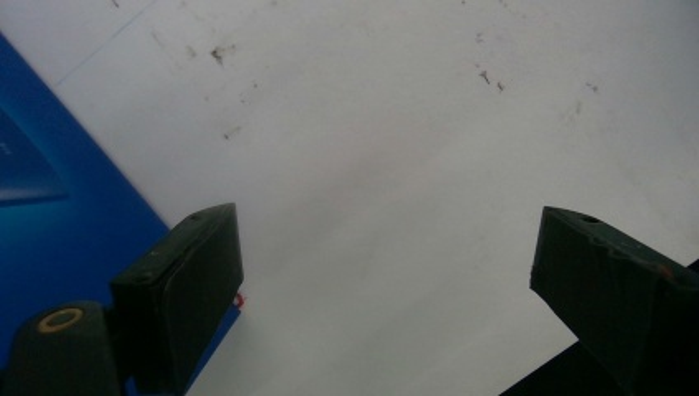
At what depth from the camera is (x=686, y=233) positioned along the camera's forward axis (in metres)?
0.21

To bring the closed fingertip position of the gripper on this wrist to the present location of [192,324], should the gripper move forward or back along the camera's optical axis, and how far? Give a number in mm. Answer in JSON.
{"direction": "back", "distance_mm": 40}

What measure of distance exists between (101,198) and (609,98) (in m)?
0.27

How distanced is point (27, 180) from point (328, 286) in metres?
0.14

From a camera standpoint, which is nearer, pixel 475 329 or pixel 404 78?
pixel 404 78

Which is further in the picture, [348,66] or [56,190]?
[348,66]

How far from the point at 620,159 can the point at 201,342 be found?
230mm

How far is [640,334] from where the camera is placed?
0.06m

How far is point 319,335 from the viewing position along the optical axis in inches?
8.21

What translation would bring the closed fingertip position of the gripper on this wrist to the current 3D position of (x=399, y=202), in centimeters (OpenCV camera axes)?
(1.8, -0.4, 8.7)

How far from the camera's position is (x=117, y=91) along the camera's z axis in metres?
0.19

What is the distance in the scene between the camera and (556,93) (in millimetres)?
194

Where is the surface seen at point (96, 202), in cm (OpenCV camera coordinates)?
(-11.2, 0.2, 15.8)

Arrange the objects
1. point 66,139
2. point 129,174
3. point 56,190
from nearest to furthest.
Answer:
1. point 56,190
2. point 66,139
3. point 129,174

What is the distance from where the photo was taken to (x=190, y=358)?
0.07 metres

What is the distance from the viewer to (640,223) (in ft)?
0.68

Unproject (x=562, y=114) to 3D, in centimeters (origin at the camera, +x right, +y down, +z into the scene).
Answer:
(11.9, -4.6, 19.6)

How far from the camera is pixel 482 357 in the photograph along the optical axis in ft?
0.70

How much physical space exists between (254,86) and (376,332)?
15.5 cm

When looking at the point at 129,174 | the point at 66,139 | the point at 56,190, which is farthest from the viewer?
the point at 129,174

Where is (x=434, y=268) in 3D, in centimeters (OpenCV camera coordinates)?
(5.0, 4.0, 20.5)

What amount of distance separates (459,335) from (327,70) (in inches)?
6.69

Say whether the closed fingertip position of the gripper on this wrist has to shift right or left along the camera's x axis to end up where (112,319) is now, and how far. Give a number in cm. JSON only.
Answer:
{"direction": "left", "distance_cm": 5.3}

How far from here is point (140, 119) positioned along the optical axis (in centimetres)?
18.9

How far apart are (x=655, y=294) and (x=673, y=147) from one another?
198 millimetres

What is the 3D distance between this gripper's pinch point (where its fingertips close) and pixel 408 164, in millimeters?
91
